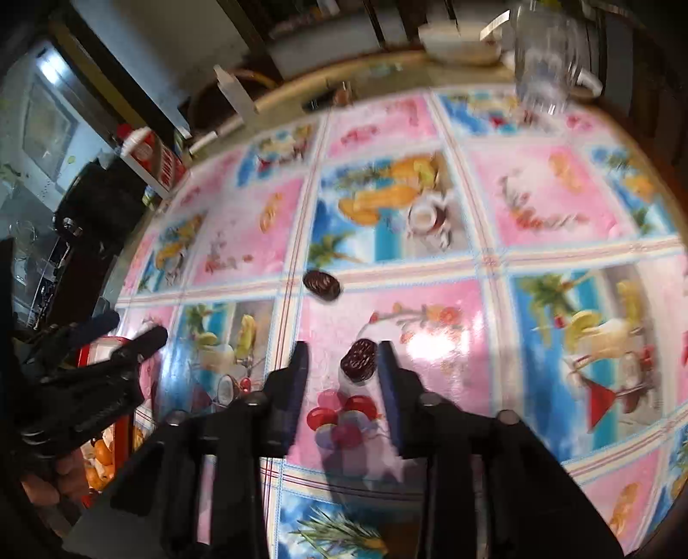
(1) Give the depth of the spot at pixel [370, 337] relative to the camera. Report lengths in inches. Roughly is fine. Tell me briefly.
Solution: The spot at pixel [370, 337] is at a depth of 7 inches.
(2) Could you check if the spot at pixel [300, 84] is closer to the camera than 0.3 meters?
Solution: no
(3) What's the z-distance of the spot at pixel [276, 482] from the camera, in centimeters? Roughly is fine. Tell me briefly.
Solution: The spot at pixel [276, 482] appears at a camera distance of 14 centimeters.
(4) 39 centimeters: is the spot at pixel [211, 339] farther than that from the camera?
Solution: no
